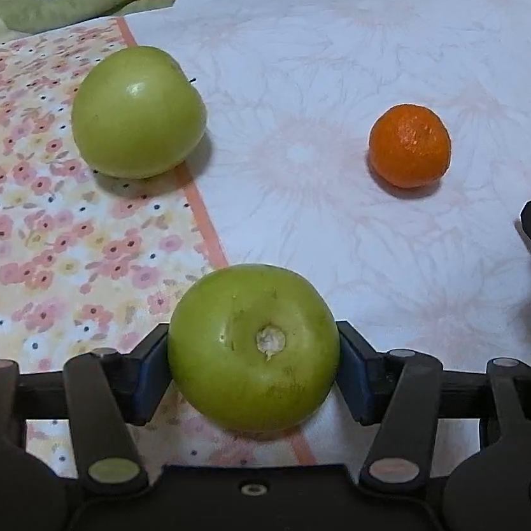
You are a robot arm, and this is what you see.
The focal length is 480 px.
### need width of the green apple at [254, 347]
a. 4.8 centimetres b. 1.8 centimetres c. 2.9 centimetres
a

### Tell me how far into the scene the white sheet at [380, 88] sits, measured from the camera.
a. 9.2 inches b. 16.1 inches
a

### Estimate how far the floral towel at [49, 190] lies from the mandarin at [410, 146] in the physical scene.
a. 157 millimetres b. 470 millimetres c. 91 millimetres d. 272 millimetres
a

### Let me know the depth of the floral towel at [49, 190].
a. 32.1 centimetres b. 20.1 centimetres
b

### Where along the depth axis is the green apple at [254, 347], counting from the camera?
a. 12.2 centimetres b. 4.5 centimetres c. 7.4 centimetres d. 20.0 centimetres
a

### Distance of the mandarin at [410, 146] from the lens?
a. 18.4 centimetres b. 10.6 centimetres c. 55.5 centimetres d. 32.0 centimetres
a

